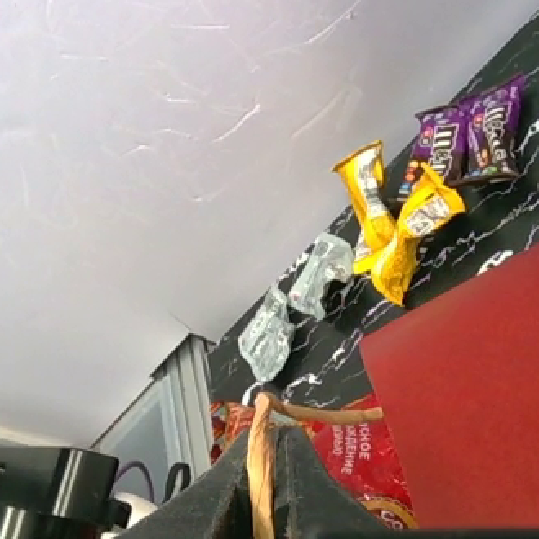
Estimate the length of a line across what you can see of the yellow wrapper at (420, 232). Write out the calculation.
True size ≈ 11.0 cm
Edges: (389, 298), (443, 185)
Apparent size = √((443 − 389)² + (298 − 185)²) = 125 px
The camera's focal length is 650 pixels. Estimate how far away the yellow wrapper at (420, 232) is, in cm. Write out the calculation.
Distance from the camera = focal length × true size / apparent size = 650 × 11.0 / 125 = 57.2 cm
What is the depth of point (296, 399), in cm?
65.2
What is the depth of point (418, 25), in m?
0.61
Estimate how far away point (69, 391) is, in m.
0.87
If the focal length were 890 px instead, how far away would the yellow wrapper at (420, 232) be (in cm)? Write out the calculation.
Distance from the camera = focal length × true size / apparent size = 890 × 11.0 / 125 = 78.3 cm
